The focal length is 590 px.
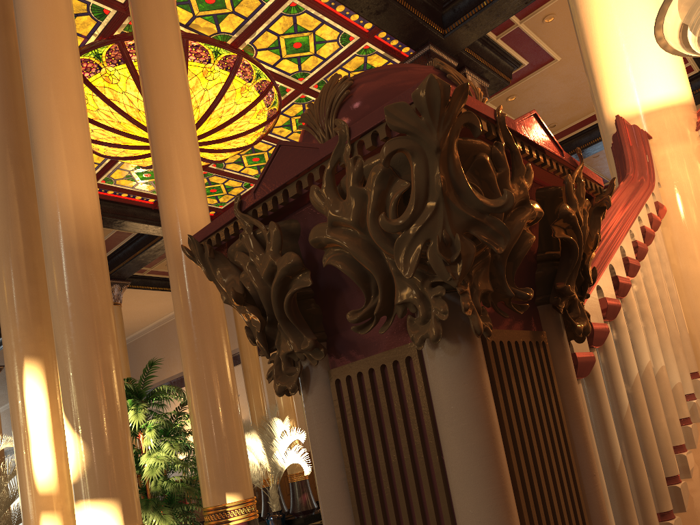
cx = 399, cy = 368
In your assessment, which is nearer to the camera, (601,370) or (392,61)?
(601,370)

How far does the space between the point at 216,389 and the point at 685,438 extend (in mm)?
3154

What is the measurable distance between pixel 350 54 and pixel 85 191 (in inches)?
203

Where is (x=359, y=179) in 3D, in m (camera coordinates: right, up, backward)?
(-0.04, 0.21, -0.65)

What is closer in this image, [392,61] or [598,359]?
[598,359]

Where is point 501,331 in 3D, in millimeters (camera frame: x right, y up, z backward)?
(133, 48, -760)

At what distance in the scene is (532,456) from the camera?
0.76 m

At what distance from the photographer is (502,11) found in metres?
7.15

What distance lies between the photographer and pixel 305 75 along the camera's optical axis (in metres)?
8.04

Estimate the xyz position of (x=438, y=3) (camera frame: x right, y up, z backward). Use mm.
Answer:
(442, 4398, -7169)

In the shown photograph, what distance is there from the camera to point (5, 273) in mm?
4105

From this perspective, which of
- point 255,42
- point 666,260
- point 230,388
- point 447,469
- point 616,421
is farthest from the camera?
point 255,42

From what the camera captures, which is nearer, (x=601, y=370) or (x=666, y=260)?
(x=601, y=370)

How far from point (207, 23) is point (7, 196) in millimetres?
3803

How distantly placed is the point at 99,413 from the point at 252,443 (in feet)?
23.8

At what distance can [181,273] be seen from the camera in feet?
13.8

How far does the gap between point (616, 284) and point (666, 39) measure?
68 cm

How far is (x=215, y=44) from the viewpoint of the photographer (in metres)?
6.98

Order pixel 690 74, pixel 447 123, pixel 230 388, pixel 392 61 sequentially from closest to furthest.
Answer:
pixel 447 123 < pixel 230 388 < pixel 392 61 < pixel 690 74

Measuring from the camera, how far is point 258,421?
11.3 metres

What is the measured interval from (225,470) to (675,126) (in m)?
3.27

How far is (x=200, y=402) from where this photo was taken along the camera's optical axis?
410 centimetres

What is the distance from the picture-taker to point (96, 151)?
27.6 feet
